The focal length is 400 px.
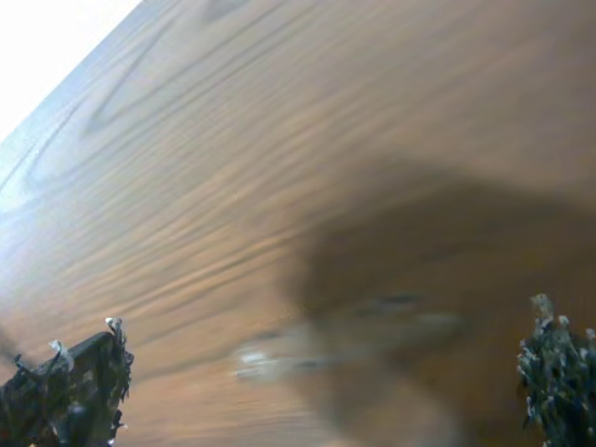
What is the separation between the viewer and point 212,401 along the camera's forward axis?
0.154 meters

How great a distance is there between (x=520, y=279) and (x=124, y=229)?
0.205 meters

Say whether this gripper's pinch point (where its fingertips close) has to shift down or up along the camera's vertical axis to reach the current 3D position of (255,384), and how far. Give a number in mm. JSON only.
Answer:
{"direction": "down", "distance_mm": 23}

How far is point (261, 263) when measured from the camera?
0.160 metres

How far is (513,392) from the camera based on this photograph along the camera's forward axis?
96 millimetres

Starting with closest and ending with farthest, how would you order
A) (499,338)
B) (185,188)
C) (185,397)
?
(499,338)
(185,397)
(185,188)

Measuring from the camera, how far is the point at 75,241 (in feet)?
0.879

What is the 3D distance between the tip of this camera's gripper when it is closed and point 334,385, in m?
0.035

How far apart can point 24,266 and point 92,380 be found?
0.920 ft

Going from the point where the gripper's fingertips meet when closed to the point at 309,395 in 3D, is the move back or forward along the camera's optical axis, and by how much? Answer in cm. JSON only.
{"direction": "forward", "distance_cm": 3.5}

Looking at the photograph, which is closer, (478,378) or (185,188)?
(478,378)

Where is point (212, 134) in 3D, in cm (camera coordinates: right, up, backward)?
(-4.4, 4.6, -20.9)

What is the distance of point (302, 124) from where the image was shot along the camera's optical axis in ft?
0.560

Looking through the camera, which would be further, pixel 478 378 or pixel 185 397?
pixel 185 397

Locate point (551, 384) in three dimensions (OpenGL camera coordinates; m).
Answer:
(0.054, -0.034, -0.083)

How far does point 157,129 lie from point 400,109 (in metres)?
0.163

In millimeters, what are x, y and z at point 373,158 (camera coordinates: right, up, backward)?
(27, 23, -143)

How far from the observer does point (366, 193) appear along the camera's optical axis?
14.0 cm

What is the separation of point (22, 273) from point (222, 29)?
9.07 inches

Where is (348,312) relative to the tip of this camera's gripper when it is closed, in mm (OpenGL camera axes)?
(13, 6, -35)

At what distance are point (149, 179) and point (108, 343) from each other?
161mm

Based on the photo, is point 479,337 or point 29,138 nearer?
point 479,337

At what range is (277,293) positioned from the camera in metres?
0.151

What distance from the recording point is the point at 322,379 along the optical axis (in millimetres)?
128

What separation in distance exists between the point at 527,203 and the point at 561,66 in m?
0.042

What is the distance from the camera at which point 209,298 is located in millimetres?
172

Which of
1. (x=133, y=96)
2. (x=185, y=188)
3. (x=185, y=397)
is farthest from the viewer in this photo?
(x=133, y=96)
